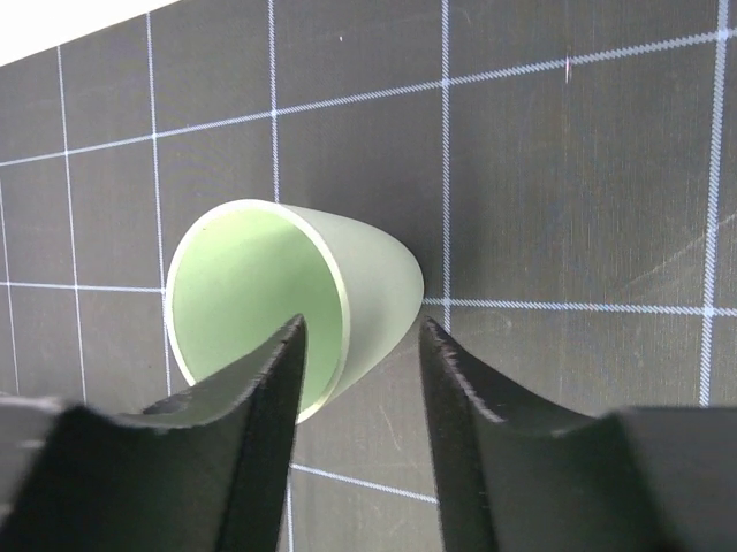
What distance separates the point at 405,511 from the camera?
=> approximately 249mm
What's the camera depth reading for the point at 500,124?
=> approximately 211mm
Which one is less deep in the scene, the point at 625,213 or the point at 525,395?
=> the point at 525,395
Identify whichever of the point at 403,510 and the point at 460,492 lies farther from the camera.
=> the point at 403,510
